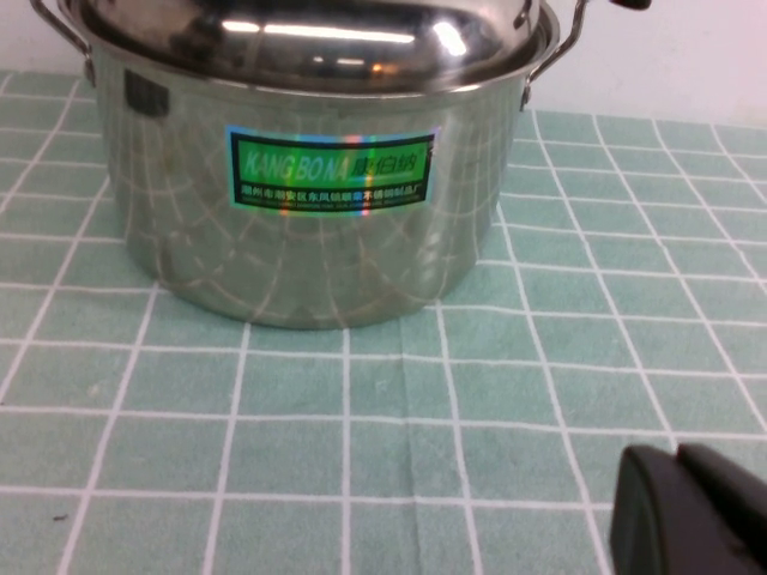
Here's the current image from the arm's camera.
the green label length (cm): 9
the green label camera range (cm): 30
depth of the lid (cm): 27
